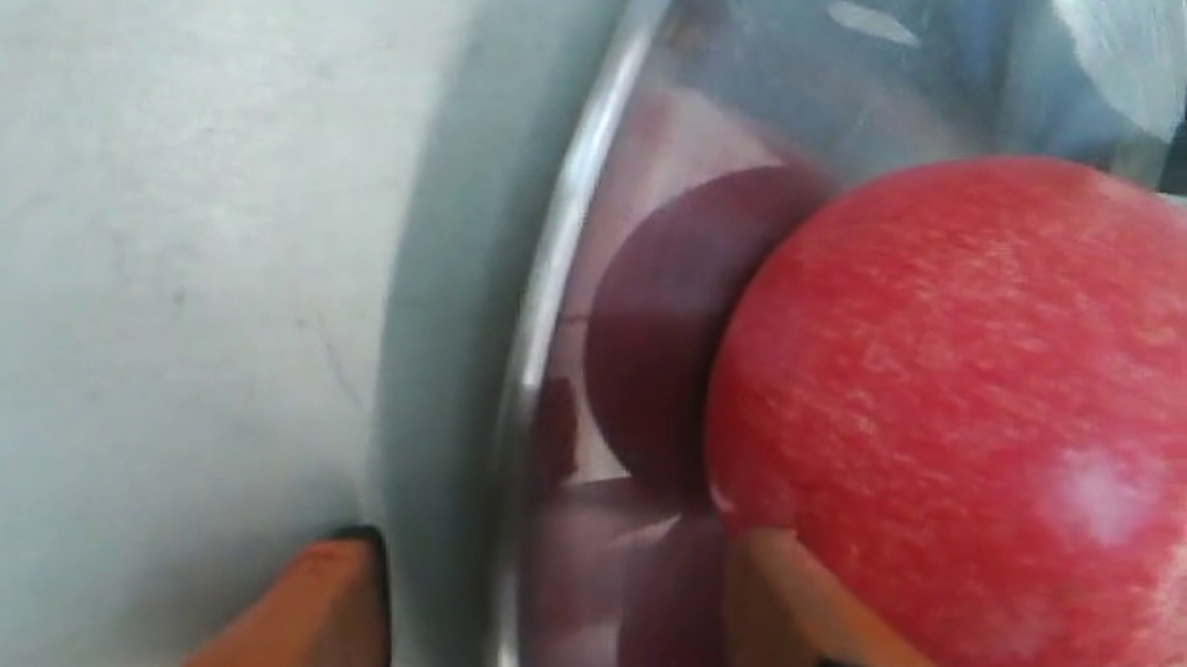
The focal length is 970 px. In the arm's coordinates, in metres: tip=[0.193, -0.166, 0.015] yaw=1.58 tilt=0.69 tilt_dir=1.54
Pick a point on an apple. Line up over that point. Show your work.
Apple: pixel (951, 424)
Where the gripper would land: (507, 553)
Offset right in the picture ≈ 0.039 m
Offset up in the picture ≈ 0.022 m
Picture right, in the arm's axes = (cos(yaw), sin(yaw)) = (cos(1.58), sin(1.58)) = (-0.009, 1.000)
Picture up, in the arm's axes = (-sin(yaw), cos(yaw)) = (-1.000, -0.009)
Move = offset right · picture right + offset up · picture up = 0.039 · (-0.009, 1.000) + 0.022 · (-1.000, -0.009) = (-0.022, 0.039) m
Target = tip + move = (0.193, -0.166) + (-0.022, 0.039) = (0.171, -0.127) m
Distance to move = √((-0.022)² + 0.039²) = 0.045 m
Lined up to begin with (within 0.02 m)? 0.045 ≥ 0.02, so no
